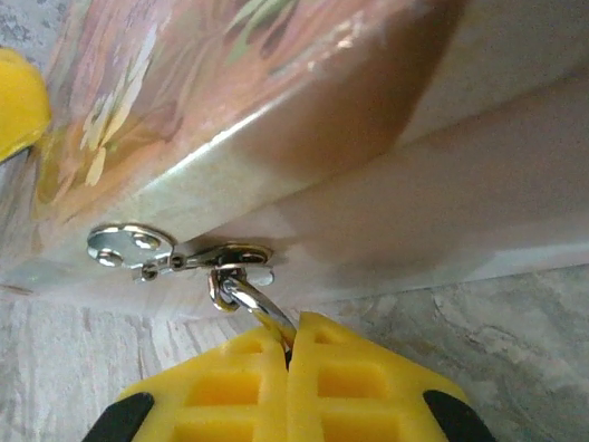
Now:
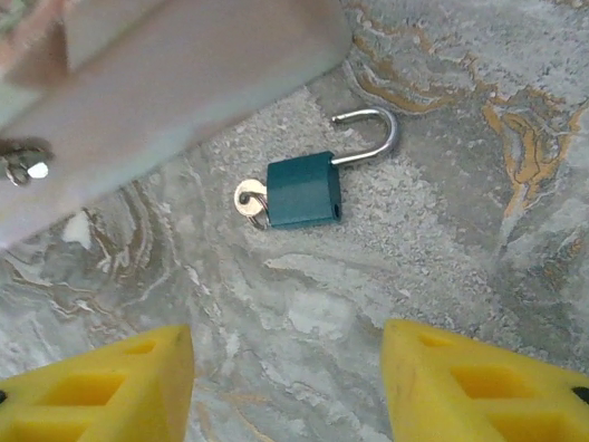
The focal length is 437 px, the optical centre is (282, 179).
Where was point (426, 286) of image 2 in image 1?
out of view
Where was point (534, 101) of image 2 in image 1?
out of view
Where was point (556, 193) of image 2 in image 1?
out of view
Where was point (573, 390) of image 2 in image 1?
on the gripper
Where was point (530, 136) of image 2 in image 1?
out of view
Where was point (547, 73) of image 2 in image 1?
out of view
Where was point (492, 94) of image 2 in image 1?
out of view
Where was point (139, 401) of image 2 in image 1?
on the gripper
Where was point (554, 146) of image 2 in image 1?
out of view
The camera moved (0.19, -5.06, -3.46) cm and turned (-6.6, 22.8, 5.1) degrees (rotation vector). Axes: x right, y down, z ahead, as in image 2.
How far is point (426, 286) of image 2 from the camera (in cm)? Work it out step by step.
In image 1: out of view, so can't triangulate
Depth by eye ≈ 13.6 cm
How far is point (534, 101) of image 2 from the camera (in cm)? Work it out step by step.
In image 1: out of view, so can't triangulate
Depth by eye ≈ 13.1 cm
